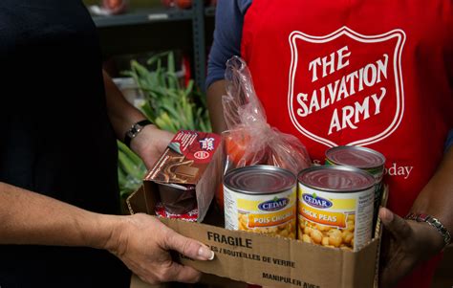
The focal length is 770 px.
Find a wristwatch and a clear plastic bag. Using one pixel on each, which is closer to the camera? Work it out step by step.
Wristwatch: pixel (135, 131), depth ≈ 103.7 cm
Clear plastic bag: pixel (253, 129), depth ≈ 90.5 cm
Compare the depths: 90.5 < 103.7
Closer to the camera: clear plastic bag
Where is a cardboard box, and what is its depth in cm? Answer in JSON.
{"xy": [187, 174], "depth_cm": 83.6}
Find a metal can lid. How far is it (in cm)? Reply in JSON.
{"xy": [336, 179], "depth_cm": 80.4}
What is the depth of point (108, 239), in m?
0.830
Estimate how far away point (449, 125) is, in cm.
91.1
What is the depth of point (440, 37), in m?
0.839
